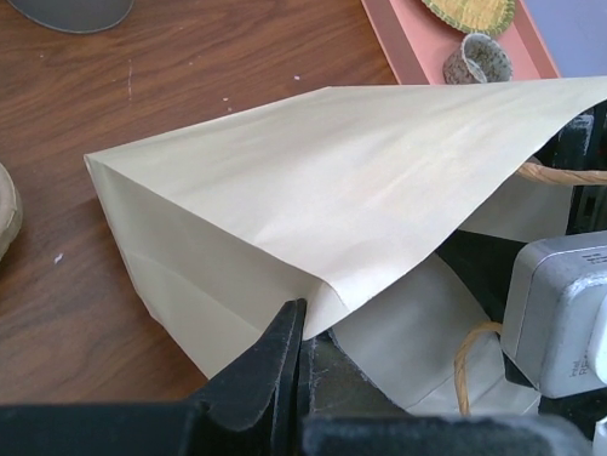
1. How far are the spot at x=30, y=80 and the spot at x=292, y=79 from each other in cm?
about 22.7 centimeters
2. depth of the spot at x=356, y=203
(in cm)
about 15.9 centimeters
3. Need to know the nearer one: the spot at x=30, y=80 or the spot at x=292, y=79.
the spot at x=30, y=80
4. Range to the spot at x=361, y=26 in cm?
about 53.7 centimeters
5. Which is further off, the spot at x=278, y=404 or the spot at x=368, y=273?
the spot at x=368, y=273
